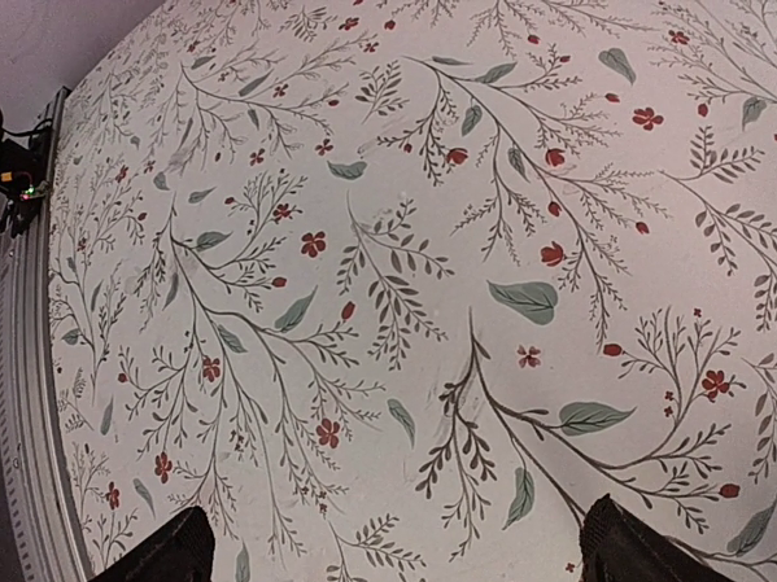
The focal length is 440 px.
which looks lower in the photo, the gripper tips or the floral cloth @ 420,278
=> The gripper tips
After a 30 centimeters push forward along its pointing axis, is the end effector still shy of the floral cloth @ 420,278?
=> No
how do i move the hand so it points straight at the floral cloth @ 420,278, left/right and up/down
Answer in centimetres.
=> Right: 1.3 centimeters / up: 0.8 centimeters
